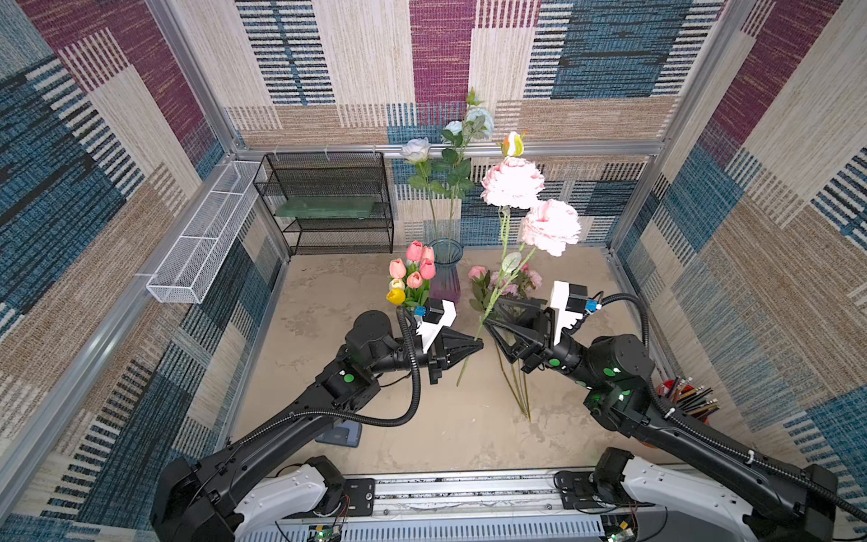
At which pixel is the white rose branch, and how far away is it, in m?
(445, 168), 0.898 m
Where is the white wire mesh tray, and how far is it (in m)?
(193, 264), 0.731 m
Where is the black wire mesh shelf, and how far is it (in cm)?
(321, 201), 107.8 cm
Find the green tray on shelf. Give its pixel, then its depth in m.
(309, 206), 0.994 m
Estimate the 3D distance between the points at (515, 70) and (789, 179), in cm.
59.2
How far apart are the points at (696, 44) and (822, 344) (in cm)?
68.4
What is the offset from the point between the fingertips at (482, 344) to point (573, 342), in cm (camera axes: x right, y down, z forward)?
13.2, -1.8, -7.9
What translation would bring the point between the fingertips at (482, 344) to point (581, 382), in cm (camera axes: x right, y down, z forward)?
14.5, 4.4, -7.8
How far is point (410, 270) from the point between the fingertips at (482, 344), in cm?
24.9
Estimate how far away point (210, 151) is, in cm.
87.4
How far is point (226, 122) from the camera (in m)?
0.885
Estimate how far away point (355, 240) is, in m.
1.249
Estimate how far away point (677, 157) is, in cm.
94.5
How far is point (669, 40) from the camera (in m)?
0.777
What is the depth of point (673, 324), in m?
0.976
